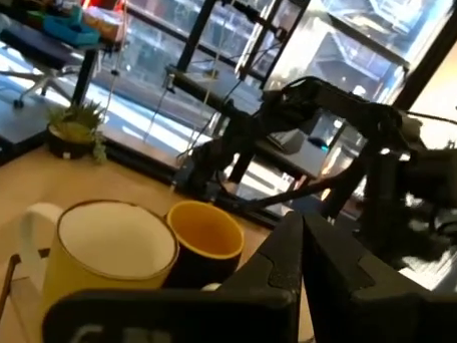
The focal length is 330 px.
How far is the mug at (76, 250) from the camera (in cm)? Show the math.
Physical span ≈ 12.4 cm
Opposite edges: (23, 266), (166, 226)
Span in the image = √((166 − 23)² + (266 − 226)²) = 148 px
Depth = focal length × physical span / span in the image = 330 × 12.4 / 148 = 27.6 cm
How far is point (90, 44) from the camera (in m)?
1.856
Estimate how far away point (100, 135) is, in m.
0.780
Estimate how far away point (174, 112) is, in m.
3.231
